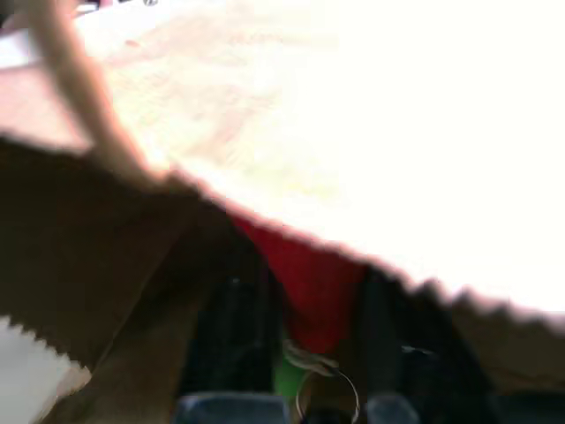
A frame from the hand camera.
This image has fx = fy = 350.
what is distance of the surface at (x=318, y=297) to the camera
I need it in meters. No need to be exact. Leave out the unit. 0.07
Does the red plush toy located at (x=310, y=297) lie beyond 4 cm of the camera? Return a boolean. true
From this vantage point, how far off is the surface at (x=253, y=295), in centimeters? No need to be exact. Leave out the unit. 7
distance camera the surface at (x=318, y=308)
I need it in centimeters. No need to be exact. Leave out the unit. 7
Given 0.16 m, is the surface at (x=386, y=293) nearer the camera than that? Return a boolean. true
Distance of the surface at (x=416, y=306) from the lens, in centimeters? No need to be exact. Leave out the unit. 7
